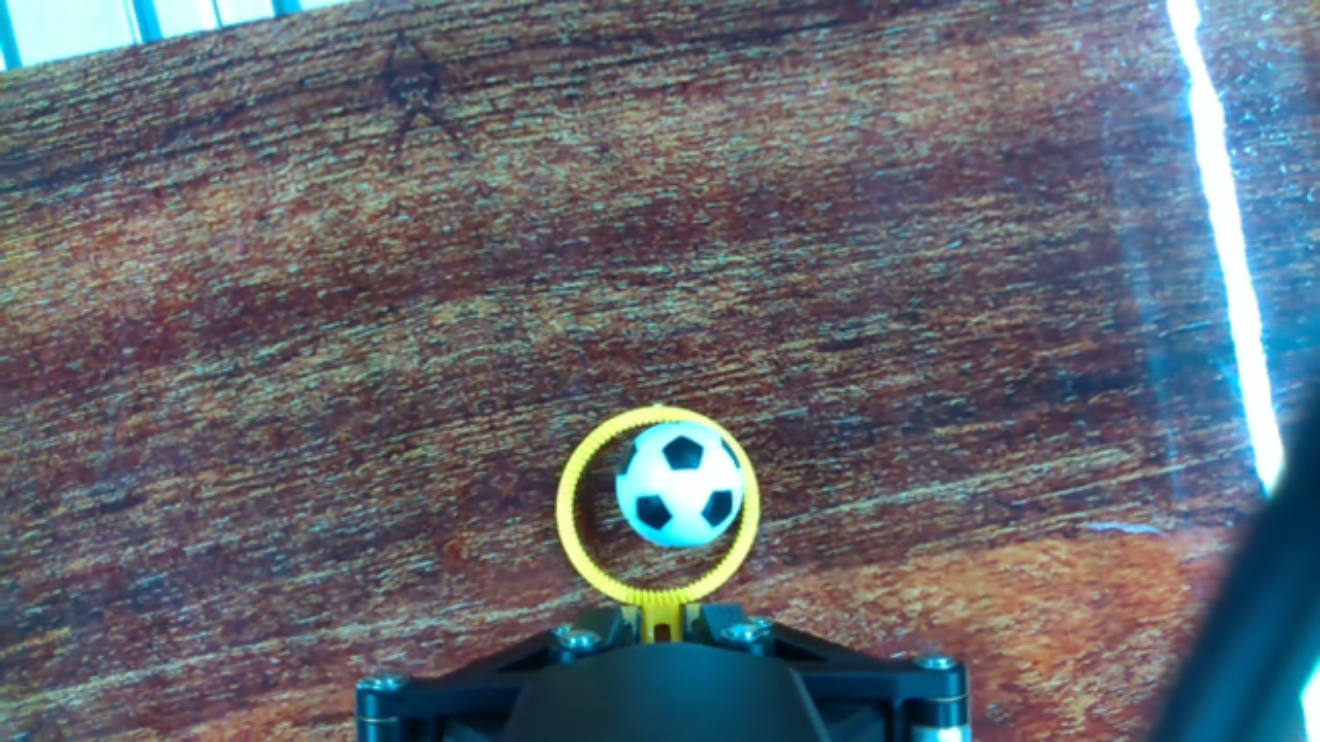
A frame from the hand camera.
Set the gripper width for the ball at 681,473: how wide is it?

3.4 cm.

